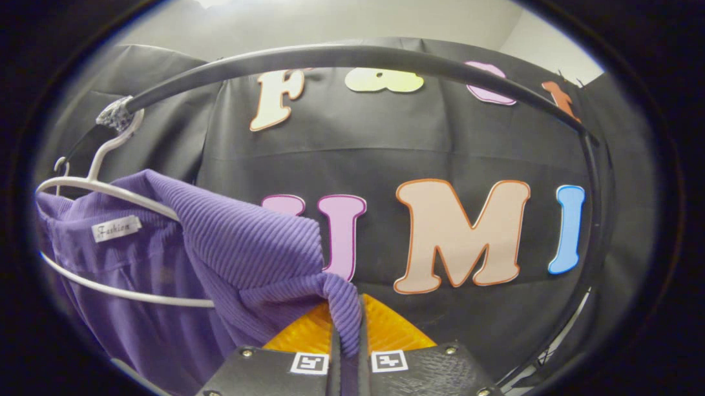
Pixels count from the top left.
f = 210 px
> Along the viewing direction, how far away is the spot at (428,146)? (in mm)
Maybe 461 millimeters.
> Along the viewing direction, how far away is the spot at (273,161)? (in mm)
Maybe 560 millimeters.
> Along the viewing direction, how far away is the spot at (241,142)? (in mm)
Maybe 612 millimeters.
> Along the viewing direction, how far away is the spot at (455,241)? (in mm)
Maybe 412 millimeters.
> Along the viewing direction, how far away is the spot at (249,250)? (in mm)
Maybe 100 millimeters.
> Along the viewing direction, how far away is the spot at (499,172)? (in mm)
Maybe 418 millimeters.
